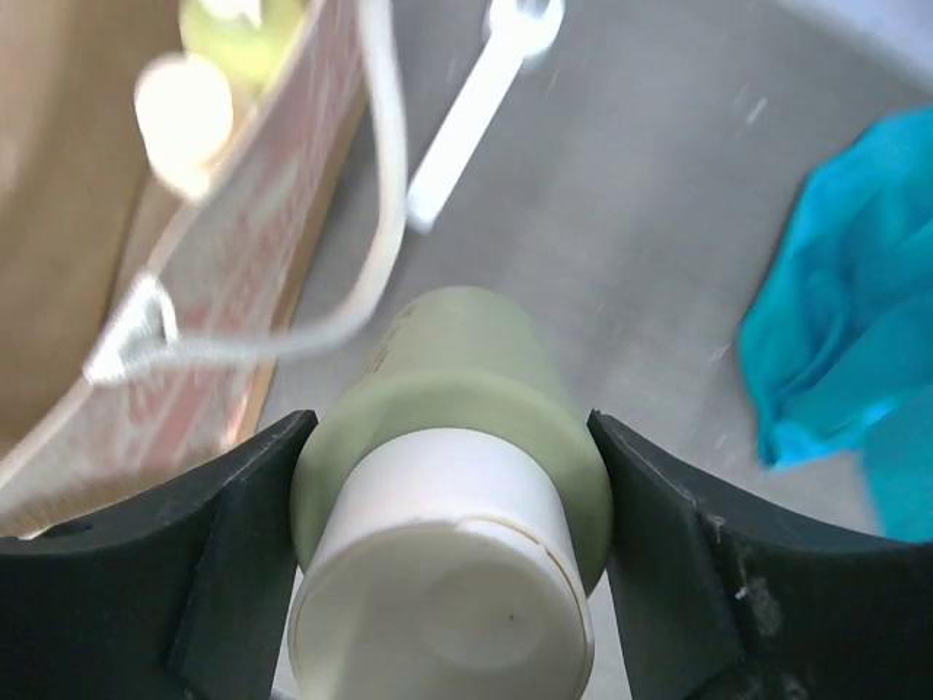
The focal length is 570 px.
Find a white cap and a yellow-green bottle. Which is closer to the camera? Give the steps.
White cap: at (442, 591), depth ~ 8.2 cm
Yellow-green bottle: at (244, 37), depth ~ 30.9 cm
Compare the depths: 8.2 < 30.9
Answer: white cap
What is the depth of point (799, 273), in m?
0.463
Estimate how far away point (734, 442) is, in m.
0.473
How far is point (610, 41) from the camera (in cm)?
48.5
